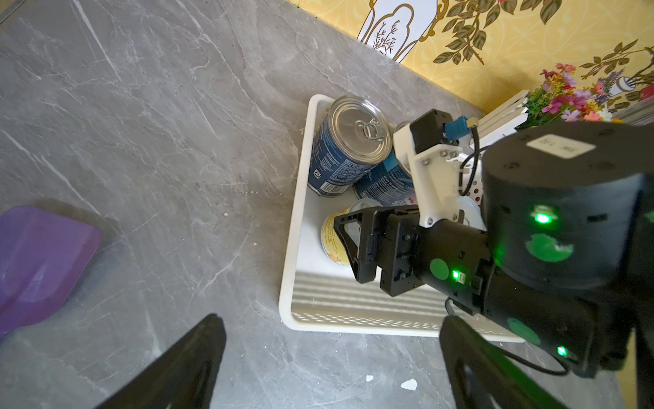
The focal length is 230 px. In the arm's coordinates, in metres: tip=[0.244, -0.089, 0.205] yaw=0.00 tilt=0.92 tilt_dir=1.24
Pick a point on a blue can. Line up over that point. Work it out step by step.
Blue can: pixel (353, 141)
Spot straight below the gripper: (262, 307)
Error right in the picture ≈ 0.070 m
Error up in the picture ≈ 0.164 m
Picture right, in the arm's axes = (cos(yaw), sin(yaw)) = (cos(0.00), sin(0.00)) = (1.000, 0.000)
Picture up, in the arm's axes = (-sin(yaw), cos(yaw)) = (0.000, 1.000)
Move = error right × picture right + error up × picture up = 0.070 × (1.000, 0.000) + 0.164 × (0.000, 1.000) = (0.070, 0.164) m
Target = tip + move = (0.244, -0.089) + (0.070, 0.164) = (0.314, 0.075) m
Distance to move = √(0.070² + 0.164²) = 0.178 m
Lined up to begin with (within 0.02 m)? 0.178 ≥ 0.02, so no
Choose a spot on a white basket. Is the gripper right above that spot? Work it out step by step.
White basket: pixel (325, 301)
Spot straight below the gripper: (262, 307)
Error right in the picture ≈ 0.081 m
Error up in the picture ≈ 0.005 m
Picture right, in the arm's axes = (cos(yaw), sin(yaw)) = (cos(0.00), sin(0.00)) = (1.000, 0.000)
Picture up, in the arm's axes = (-sin(yaw), cos(yaw)) = (0.000, 1.000)
Move = error right × picture right + error up × picture up = 0.081 × (1.000, 0.000) + 0.005 × (0.000, 1.000) = (0.081, 0.005) m
Target = tip + move = (0.244, -0.089) + (0.081, 0.005) = (0.325, -0.084) m
Distance to move = √(0.081² + 0.005²) = 0.081 m
Lined up (within 0.02 m)? 0.081 ≥ 0.02, so no
